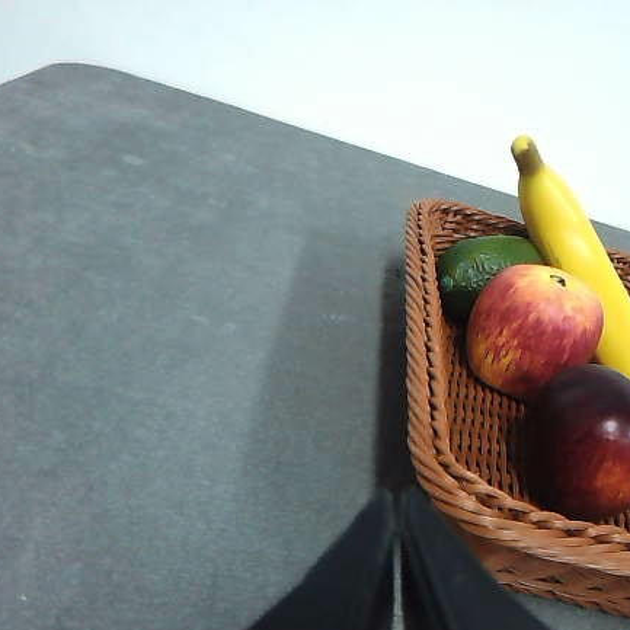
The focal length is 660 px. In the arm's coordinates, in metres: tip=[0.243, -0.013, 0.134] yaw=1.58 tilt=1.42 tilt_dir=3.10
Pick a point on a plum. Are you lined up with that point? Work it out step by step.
Plum: pixel (597, 440)
Where the gripper would land if it went straight down: below the image
Offset right in the image ~ 0.100 m
Offset up in the image ~ 0.125 m
Image right, in the arm's axes = (cos(yaw), sin(yaw)) = (cos(1.58), sin(1.58)) = (-0.009, 1.000)
Image up, in the arm's axes = (-sin(yaw), cos(yaw)) = (-1.000, -0.009)
Move = offset right * image right + offset up * image up = 0.100 * (-0.009, 1.000) + 0.125 * (-1.000, -0.009) = (-0.126, 0.099) m
Target = tip + move = (0.243, -0.013) + (-0.126, 0.099) = (0.117, 0.086) m
Length of the move = sqrt((-0.126)**2 + 0.099**2) = 0.160 m
Lined up (within 0.02 m)? 0.160 >= 0.02, so no
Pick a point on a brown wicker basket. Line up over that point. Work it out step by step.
Brown wicker basket: pixel (563, 546)
Where the gripper would land if it went straight down: below the image
Offset right in the image ~ 0.072 m
Offset up in the image ~ 0.061 m
Image right, in the arm's axes = (cos(yaw), sin(yaw)) = (cos(1.58), sin(1.58)) = (-0.009, 1.000)
Image up, in the arm's axes = (-sin(yaw), cos(yaw)) = (-1.000, -0.009)
Move = offset right * image right + offset up * image up = 0.072 * (-0.009, 1.000) + 0.061 * (-1.000, -0.009) = (-0.062, 0.071) m
Target = tip + move = (0.243, -0.013) + (-0.062, 0.071) = (0.181, 0.058) m
Length of the move = sqrt((-0.062)**2 + 0.071**2) = 0.094 m
Already lined up (within 0.02 m)? 0.094 >= 0.02, so no
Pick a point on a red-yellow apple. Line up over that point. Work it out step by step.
Red-yellow apple: pixel (533, 329)
Where the gripper would land if it went straight down: below the image
Offset right in the image ~ 0.085 m
Offset up in the image ~ 0.202 m
Image right, in the arm's axes = (cos(yaw), sin(yaw)) = (cos(1.58), sin(1.58)) = (-0.009, 1.000)
Image up, in the arm's axes = (-sin(yaw), cos(yaw)) = (-1.000, -0.009)
Move = offset right * image right + offset up * image up = 0.085 * (-0.009, 1.000) + 0.202 * (-1.000, -0.009) = (-0.203, 0.083) m
Target = tip + move = (0.243, -0.013) + (-0.203, 0.083) = (0.040, 0.070) m
Length of the move = sqrt((-0.203)**2 + 0.083**2) = 0.219 m
Already lined up (within 0.02 m)? 0.219 >= 0.02, so no
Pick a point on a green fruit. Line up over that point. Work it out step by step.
Green fruit: pixel (483, 268)
Where the gripper would land if it went straight down: below the image
Offset right in the image ~ 0.068 m
Offset up in the image ~ 0.274 m
Image right, in the arm's axes = (cos(yaw), sin(yaw)) = (cos(1.58), sin(1.58)) = (-0.009, 1.000)
Image up, in the arm's axes = (-sin(yaw), cos(yaw)) = (-1.000, -0.009)
Move = offset right * image right + offset up * image up = 0.068 * (-0.009, 1.000) + 0.274 * (-1.000, -0.009) = (-0.275, 0.066) m
Target = tip + move = (0.243, -0.013) + (-0.275, 0.066) = (-0.032, 0.053) m
Length of the move = sqrt((-0.275)**2 + 0.066**2) = 0.283 m
Already lined up (within 0.02 m)? 0.283 >= 0.02, so no
